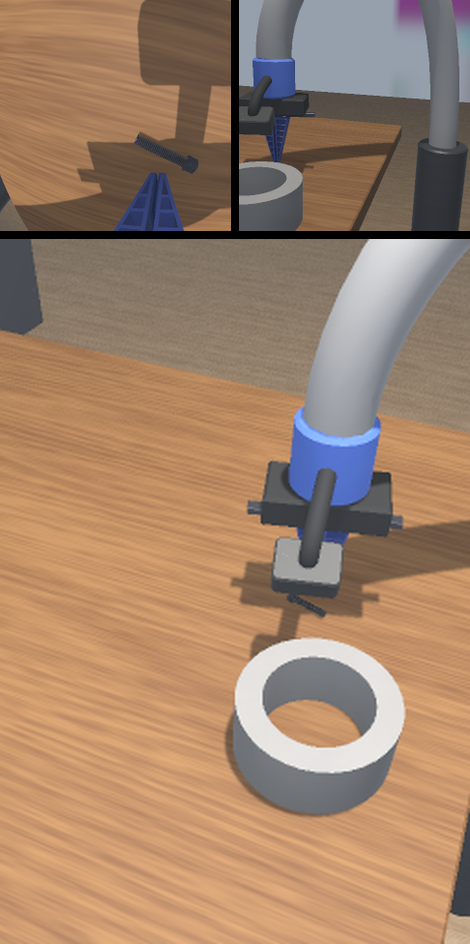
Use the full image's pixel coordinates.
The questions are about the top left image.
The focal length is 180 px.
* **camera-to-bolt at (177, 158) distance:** 3.5 inches
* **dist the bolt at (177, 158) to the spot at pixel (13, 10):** 5.3 inches
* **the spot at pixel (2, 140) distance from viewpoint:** 5.5 inches
